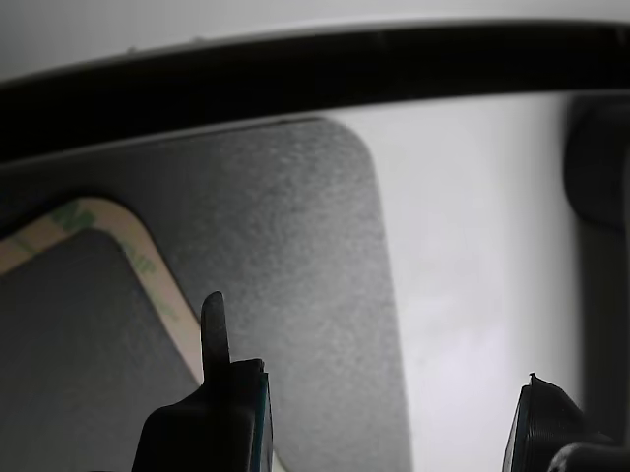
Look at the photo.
What's the distance from my viewpoint to the point at (120, 433)?
A. 0.452m B. 0.239m
Answer: B
The point at (326, 239) closer than 0.13m to the lens?
A. No B. Yes
Answer: A
What is the distance between the camera and the point at (470, 254)?
A. 0.134m B. 0.250m
Answer: B
Camera distance of the point at (387, 178)?
A. 0.115m B. 0.240m C. 0.166m
Answer: B
